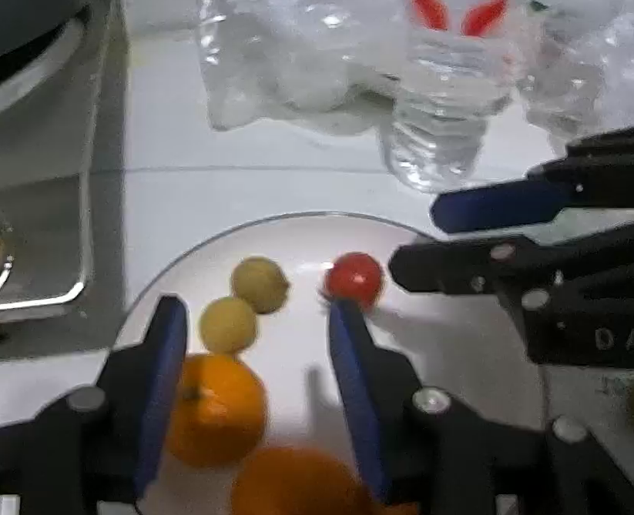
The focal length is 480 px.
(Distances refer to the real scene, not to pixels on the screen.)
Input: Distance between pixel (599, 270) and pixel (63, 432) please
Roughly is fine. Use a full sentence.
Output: Pixel (599, 270) and pixel (63, 432) sit about 13cm from each other.
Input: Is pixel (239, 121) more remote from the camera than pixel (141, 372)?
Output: Yes.
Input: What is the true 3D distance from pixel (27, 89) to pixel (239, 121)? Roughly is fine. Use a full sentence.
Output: Going straight from pixel (27, 89) to pixel (239, 121) covers 17cm.
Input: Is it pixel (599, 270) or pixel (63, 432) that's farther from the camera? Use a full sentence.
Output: Measured from the camera, the farther of pixel (599, 270) and pixel (63, 432) is pixel (599, 270).
